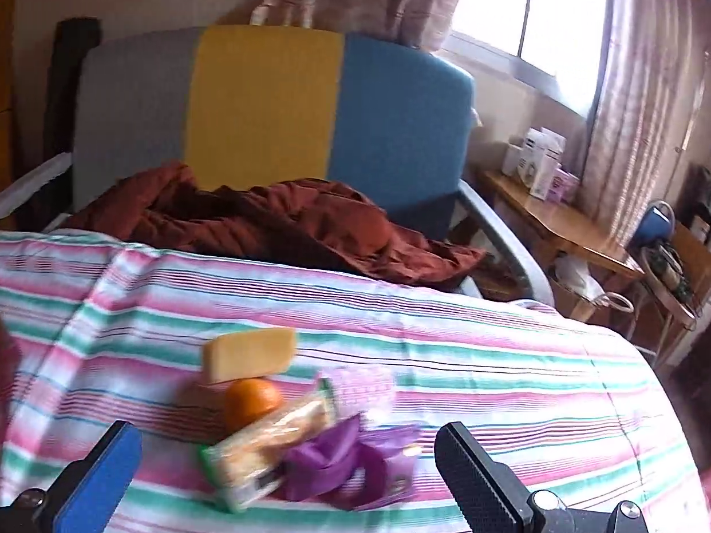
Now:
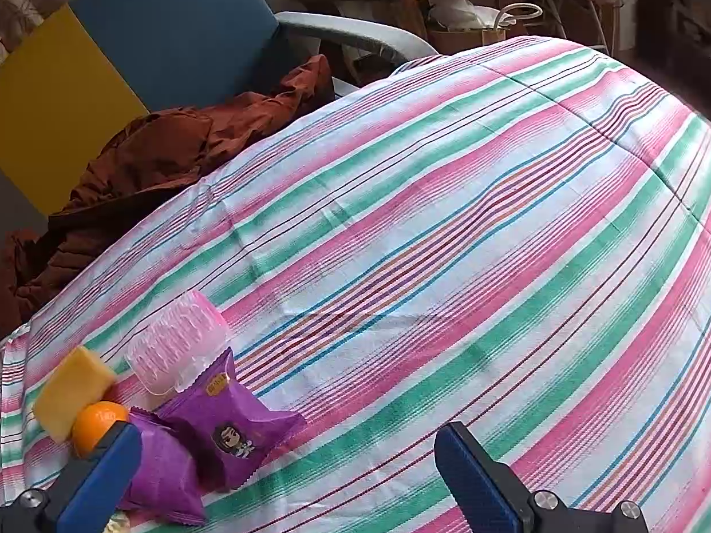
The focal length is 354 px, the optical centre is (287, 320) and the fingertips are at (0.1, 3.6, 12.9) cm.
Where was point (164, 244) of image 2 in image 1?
[344, 308]
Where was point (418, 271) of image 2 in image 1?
[502, 443]
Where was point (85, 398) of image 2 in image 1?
[262, 370]
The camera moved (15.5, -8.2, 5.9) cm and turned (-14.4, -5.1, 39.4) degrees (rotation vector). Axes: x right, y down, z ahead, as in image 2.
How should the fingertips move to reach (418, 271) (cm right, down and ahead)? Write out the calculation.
Match in image 1: (502, 443)
Lens distortion: too large to triangulate
Depth ≈ 20.1 cm
Right of the camera ≈ 7.9 cm
Down from the camera ≈ -2.9 cm
From the fingertips = (right, down, depth) - fingertips = (7.9, -2.9, 20.1) - (0.1, 3.6, 12.9) = (7.8, -6.5, 7.2) cm
If I closed now, would that point be between the fingertips? no
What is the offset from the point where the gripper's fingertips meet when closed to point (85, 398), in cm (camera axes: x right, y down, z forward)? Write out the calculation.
Match in image 1: (262, 370)
Lens distortion: too large to triangulate
Depth ≈ 20.8 cm
Right of the camera ≈ -13.8 cm
Down from the camera ≈ 5.3 cm
From the fingertips = (right, down, depth) - fingertips = (-13.8, 5.3, 20.8) - (0.1, 3.6, 12.9) = (-13.9, 1.7, 7.9) cm
If I closed now, would that point be between the fingertips? no
